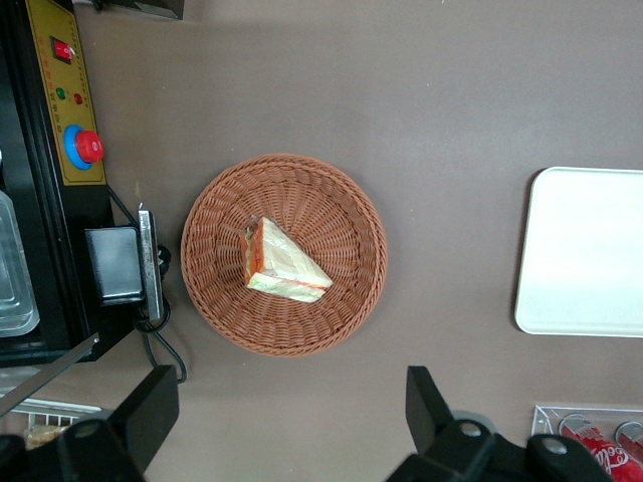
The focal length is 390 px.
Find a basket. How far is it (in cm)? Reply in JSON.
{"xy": [347, 291], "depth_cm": 59.9}
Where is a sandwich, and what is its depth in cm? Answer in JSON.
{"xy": [282, 263], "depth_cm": 50.4}
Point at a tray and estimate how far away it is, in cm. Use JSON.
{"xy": [583, 252], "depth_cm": 60.9}
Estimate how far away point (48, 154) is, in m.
0.457
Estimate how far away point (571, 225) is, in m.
0.600
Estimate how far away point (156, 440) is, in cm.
12.8
